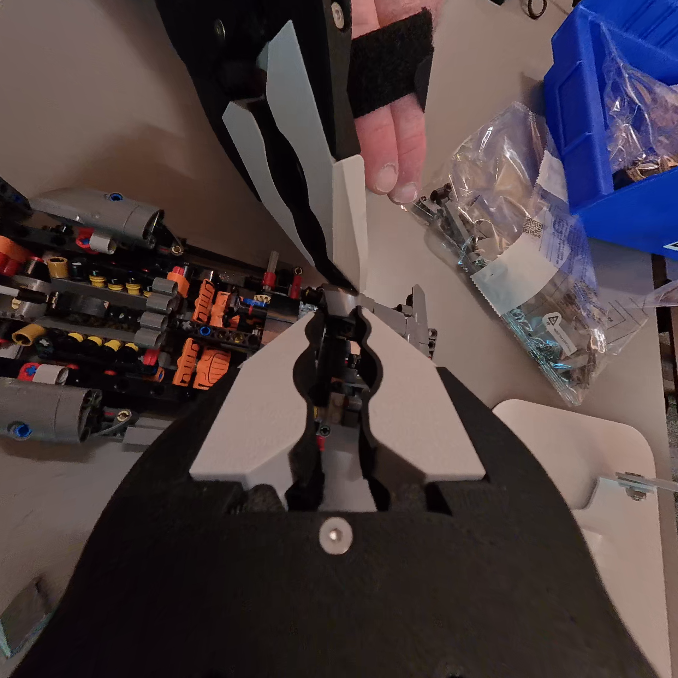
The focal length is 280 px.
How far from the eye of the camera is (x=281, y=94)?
10.5cm

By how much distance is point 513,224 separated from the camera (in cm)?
22.9

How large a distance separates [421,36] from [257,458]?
15.2 cm

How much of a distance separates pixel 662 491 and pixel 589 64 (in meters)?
0.373

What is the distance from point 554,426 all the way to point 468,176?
0.702 feet

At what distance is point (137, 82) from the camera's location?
19.9 centimetres

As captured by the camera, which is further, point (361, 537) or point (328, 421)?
point (328, 421)

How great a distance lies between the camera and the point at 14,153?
0.561 feet

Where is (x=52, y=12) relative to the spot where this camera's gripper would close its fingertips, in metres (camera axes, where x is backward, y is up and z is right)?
(-0.040, 0.206, -0.195)

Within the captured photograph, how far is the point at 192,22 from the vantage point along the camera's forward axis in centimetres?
11.0

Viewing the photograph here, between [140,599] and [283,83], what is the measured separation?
14.3 centimetres

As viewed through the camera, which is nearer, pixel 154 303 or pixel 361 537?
pixel 361 537

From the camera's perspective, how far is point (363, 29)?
0.099 m

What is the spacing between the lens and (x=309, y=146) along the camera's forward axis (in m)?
0.110

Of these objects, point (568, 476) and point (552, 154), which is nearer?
point (568, 476)

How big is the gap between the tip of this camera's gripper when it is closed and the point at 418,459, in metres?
0.098

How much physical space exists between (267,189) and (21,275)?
12.8cm

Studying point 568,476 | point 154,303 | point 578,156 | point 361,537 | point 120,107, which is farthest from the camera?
point 578,156

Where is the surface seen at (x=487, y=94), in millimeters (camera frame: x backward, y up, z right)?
(-288, 248, 150)

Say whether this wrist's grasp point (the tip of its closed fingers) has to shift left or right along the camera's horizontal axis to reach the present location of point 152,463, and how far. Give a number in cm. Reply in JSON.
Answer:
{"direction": "left", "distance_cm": 4.3}

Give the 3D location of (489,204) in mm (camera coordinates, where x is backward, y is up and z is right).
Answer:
(-232, 110, 123)

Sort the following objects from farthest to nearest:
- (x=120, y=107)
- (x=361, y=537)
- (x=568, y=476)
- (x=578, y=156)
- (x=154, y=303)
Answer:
(x=578, y=156) → (x=568, y=476) → (x=120, y=107) → (x=154, y=303) → (x=361, y=537)

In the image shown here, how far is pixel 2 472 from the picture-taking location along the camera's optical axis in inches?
5.60

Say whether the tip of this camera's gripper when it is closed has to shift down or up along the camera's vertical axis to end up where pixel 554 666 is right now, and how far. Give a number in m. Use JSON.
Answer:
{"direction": "down", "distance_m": 0.058}

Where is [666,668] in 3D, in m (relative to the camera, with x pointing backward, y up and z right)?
(-0.206, -0.240, 0.238)

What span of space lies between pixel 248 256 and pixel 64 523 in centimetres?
17.6

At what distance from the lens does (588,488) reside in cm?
22.2
